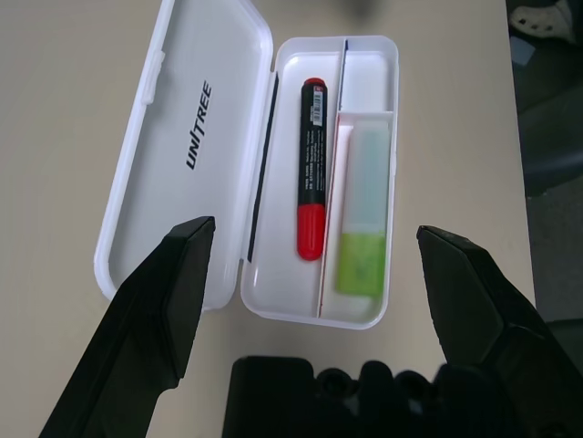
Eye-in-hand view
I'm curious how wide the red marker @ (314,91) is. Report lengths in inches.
0.7 inches
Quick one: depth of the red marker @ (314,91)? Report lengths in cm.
24.4 centimeters
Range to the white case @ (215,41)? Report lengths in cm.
21.8 centimeters
